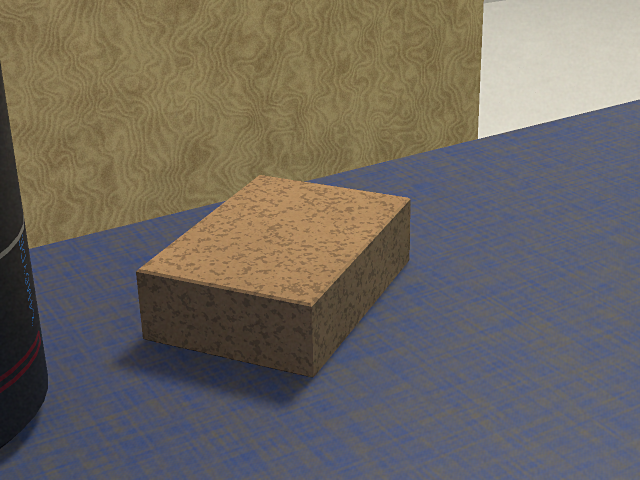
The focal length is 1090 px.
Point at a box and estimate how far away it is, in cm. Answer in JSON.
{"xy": [276, 273], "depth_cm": 37.3}
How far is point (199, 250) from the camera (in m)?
0.390
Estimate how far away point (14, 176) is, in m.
0.319
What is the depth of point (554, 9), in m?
3.401
